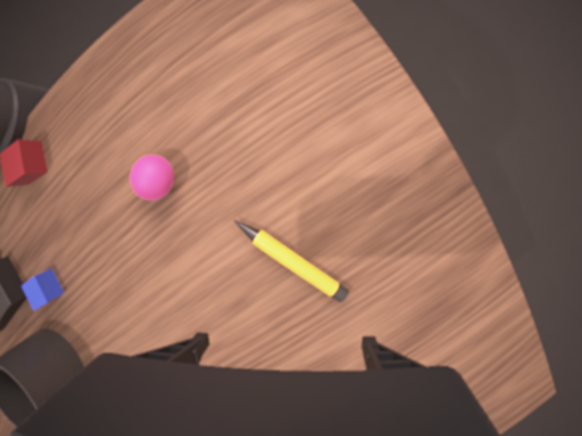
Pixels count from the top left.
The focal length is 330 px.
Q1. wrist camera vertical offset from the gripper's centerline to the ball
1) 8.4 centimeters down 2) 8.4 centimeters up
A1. 2)

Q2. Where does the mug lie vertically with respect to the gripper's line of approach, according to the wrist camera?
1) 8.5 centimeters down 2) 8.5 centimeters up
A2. 1)

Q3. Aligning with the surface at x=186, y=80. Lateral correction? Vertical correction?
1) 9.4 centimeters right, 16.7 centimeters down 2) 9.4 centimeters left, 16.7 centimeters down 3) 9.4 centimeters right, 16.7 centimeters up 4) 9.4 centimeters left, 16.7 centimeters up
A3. 4)

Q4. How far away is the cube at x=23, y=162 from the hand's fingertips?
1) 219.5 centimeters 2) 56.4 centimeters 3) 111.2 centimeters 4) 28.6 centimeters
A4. 4)

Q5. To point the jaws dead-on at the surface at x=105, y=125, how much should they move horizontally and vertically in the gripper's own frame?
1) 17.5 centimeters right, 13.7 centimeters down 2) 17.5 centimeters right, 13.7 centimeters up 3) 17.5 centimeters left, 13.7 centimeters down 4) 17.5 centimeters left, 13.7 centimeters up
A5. 4)

